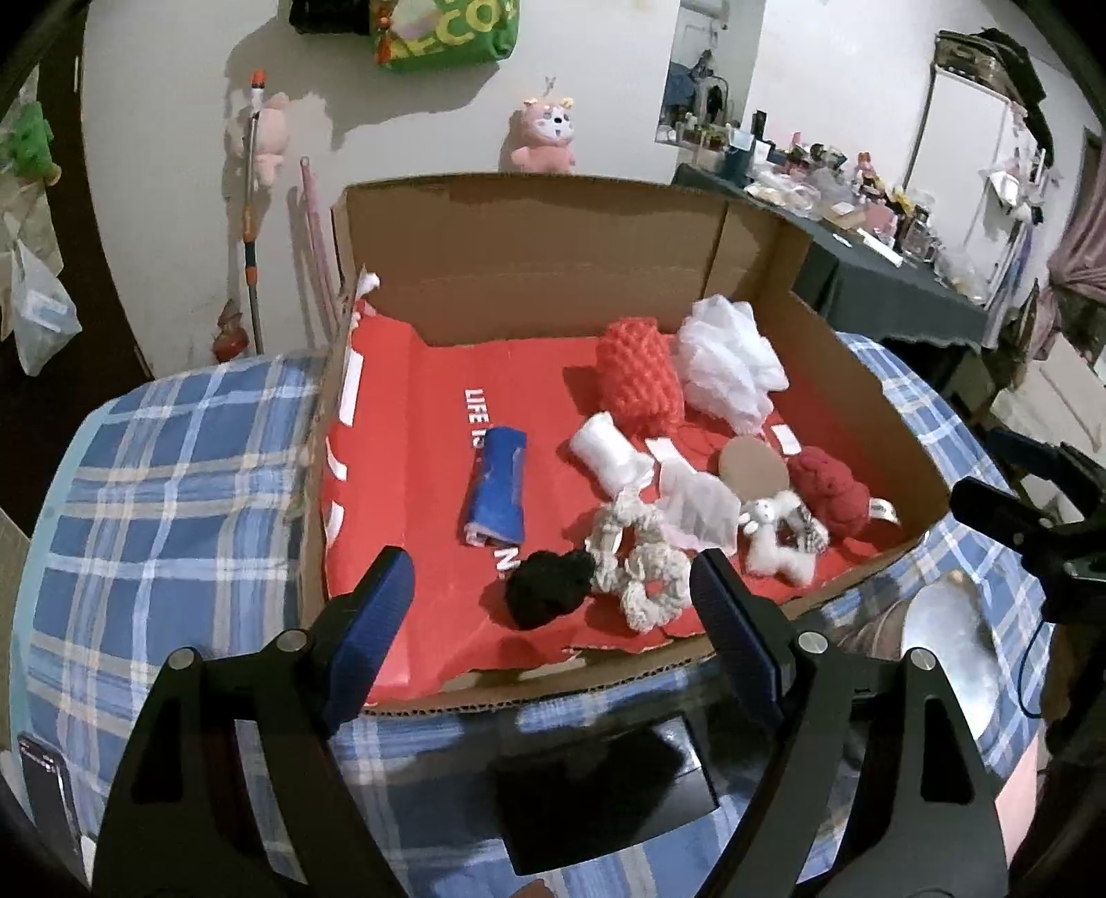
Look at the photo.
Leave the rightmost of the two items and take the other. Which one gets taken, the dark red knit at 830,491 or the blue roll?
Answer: The blue roll.
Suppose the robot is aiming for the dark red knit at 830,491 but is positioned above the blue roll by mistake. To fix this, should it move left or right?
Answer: Right.
